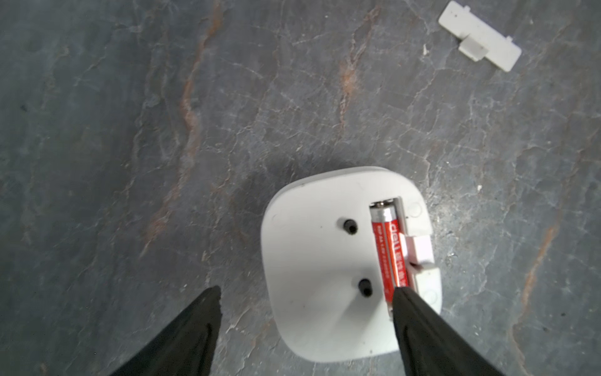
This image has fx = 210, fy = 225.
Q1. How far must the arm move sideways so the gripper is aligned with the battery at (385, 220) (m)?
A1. 0.043 m right

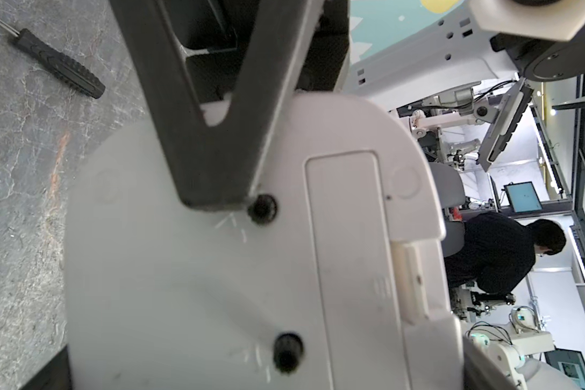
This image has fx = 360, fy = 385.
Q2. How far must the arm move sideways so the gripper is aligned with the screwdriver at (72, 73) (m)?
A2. 0.160 m left

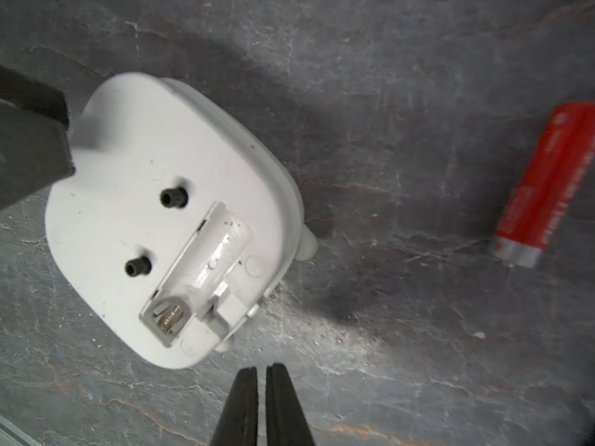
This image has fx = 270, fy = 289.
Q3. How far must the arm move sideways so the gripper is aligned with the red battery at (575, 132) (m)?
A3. 0.092 m right

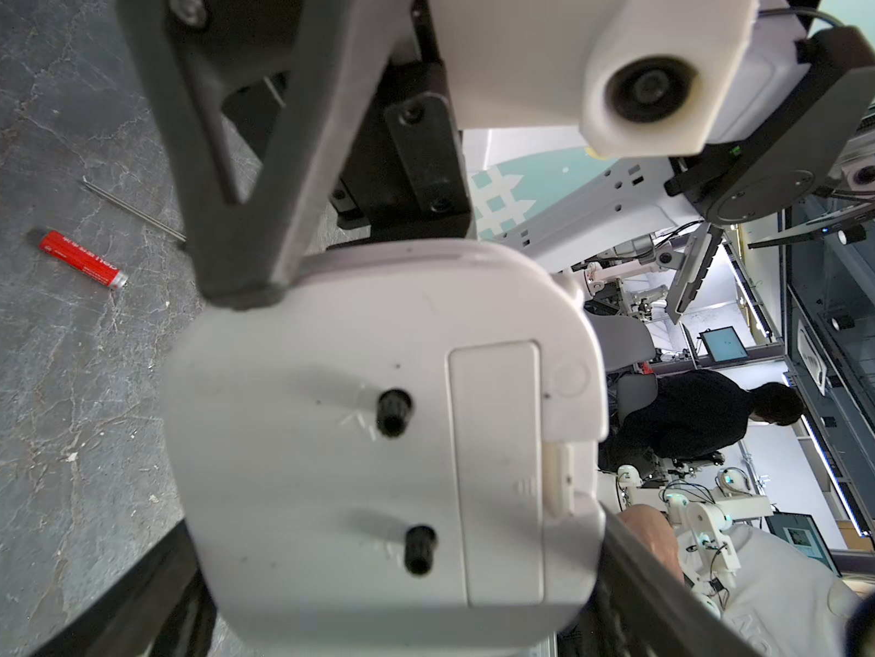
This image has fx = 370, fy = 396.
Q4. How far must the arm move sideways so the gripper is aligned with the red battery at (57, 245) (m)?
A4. 0.211 m left

